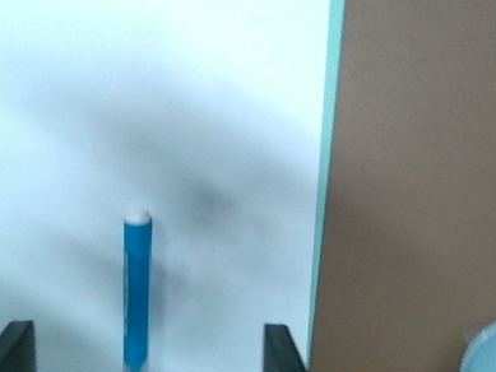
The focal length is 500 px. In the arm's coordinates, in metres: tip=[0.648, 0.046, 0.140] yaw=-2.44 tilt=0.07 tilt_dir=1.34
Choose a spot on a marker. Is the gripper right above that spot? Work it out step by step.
Marker: pixel (135, 289)
Spot straight below the gripper: (178, 225)
Offset right in the image ≈ -0.025 m
Offset up in the image ≈ -0.038 m
Image right, in the arm's axes = (cos(yaw), sin(yaw)) = (cos(-2.44), sin(-2.44)) = (-0.764, -0.645)
Image up, in the arm's axes = (-sin(yaw), cos(yaw)) = (0.645, -0.764)
Move = offset right * image right + offset up * image up = -0.025 * (-0.764, -0.645) + (-0.038) * (0.645, -0.764) = (-0.005, 0.045) m
Target = tip + move = (0.648, 0.046) + (-0.005, 0.045) = (0.643, 0.091) m
Distance to move = sqrt((-0.005)^2 + 0.045^2) = 0.045 m
Lined up (within 0.02 m)? 0.045 >= 0.02, so no
